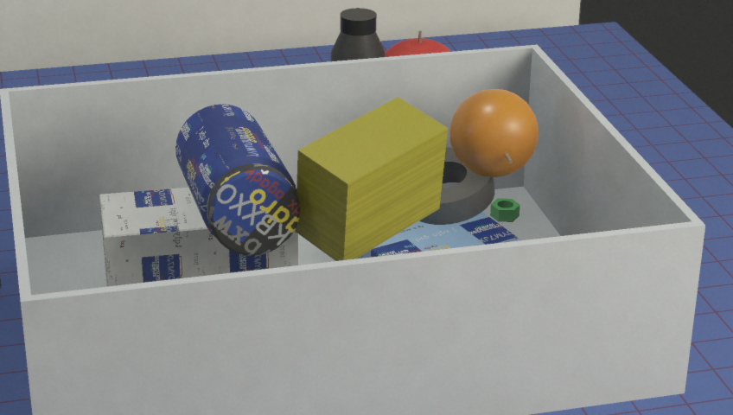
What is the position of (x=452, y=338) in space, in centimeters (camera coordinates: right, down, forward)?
(5.1, 7.7, 92.2)

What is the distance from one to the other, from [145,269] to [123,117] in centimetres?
14.9

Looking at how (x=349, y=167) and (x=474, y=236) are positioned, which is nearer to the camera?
(x=349, y=167)

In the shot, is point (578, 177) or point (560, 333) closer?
point (560, 333)

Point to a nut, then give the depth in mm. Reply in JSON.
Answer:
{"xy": [505, 210], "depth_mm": 1176}

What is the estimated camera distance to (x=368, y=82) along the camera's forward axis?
1.161 m

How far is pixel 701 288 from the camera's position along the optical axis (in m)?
1.102

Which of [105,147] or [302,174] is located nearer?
[302,174]

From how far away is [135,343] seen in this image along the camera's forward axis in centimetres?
87.1

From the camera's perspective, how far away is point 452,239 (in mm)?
1091

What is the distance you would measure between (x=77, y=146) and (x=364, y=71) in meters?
0.217

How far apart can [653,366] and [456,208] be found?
19.9 centimetres

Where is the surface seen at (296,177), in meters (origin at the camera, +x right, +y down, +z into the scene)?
(-0.053, -0.023, 1.183)

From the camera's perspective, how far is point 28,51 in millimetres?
1570

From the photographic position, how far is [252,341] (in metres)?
0.890

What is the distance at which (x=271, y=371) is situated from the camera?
2.958 feet

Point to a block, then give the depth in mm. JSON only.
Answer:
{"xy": [370, 179], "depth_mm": 930}

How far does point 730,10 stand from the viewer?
3771 mm

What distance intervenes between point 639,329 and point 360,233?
180 millimetres
